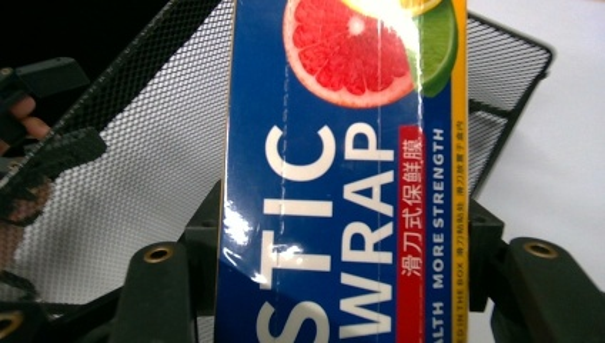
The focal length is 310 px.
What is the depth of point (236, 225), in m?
0.07
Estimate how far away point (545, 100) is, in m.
0.25
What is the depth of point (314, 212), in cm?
7.2
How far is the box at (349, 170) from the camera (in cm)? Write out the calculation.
Actual span ≈ 5.7 cm
Opposite edges: (226, 170), (465, 170)
Span in the image = 465 − 226 = 239 px
Distance from the camera = focal length × actual span / span in the image = 310 × 5.7 / 239 = 7.4 cm
